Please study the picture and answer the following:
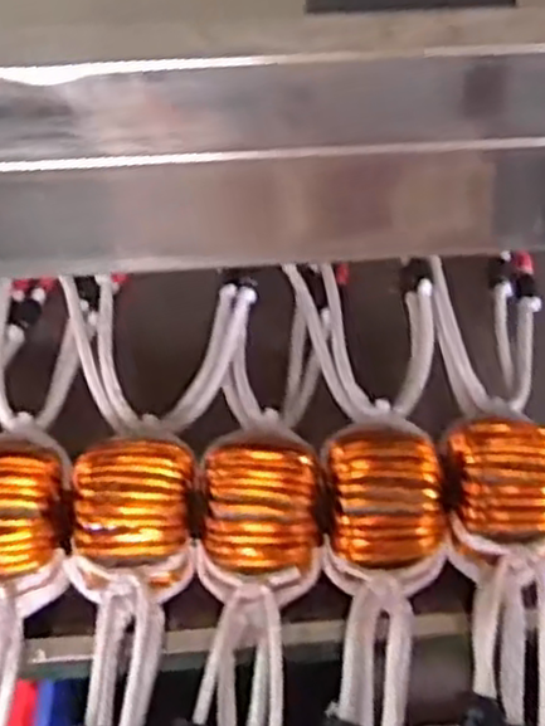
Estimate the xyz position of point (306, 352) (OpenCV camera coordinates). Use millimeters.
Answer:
(22, -6, 578)

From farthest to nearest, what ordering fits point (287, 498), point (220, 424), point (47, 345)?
point (47, 345) > point (220, 424) > point (287, 498)

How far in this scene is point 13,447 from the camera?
508 millimetres

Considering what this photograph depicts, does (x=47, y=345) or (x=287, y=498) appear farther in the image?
(x=47, y=345)

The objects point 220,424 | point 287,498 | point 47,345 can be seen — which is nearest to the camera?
point 287,498

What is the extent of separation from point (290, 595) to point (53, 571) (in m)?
0.13

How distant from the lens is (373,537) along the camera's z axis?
496mm

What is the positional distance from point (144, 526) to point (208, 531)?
0.114ft

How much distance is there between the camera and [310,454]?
1.638 ft

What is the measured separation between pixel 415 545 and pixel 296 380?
0.14 metres

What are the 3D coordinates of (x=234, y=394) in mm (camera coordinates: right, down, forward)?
(-23, 20, 544)

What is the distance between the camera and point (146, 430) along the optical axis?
0.52m

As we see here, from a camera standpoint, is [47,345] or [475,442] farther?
[47,345]

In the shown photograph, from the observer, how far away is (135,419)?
1.716 ft

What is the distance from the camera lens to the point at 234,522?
485 millimetres

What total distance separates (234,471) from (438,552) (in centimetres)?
12.5

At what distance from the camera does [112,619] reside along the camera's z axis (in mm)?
466

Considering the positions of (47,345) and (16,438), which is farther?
(47,345)

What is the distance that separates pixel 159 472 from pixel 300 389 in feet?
0.38

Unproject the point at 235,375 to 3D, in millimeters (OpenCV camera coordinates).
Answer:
(-23, 8, 551)

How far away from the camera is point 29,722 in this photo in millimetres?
734

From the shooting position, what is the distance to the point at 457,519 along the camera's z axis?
1.598 feet

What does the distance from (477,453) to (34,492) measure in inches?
9.80
